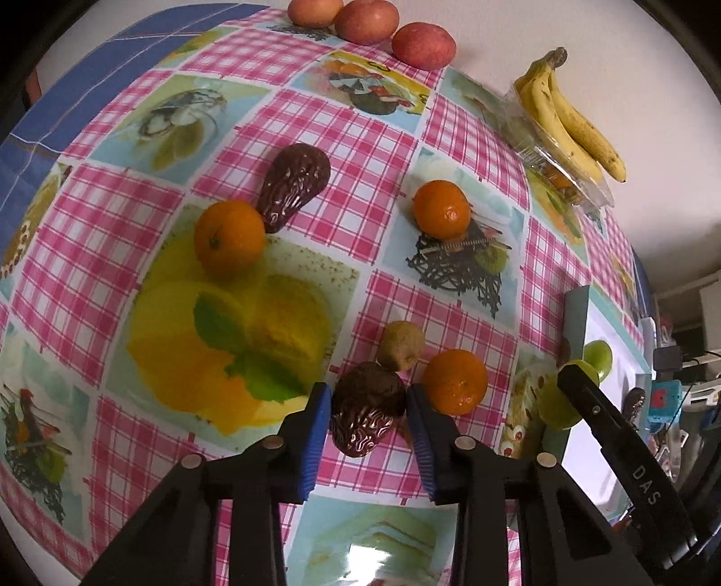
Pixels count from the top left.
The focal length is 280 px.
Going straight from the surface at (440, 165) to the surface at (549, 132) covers 14.9 cm.
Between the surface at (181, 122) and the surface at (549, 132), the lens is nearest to the surface at (181, 122).
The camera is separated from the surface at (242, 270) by 11.9 cm.
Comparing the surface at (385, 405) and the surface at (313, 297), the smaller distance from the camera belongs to the surface at (385, 405).
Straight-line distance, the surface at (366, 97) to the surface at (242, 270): 18.7 cm.
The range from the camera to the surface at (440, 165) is 19.1 cm.
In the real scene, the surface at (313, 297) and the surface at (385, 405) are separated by 6.8 cm, point to point.
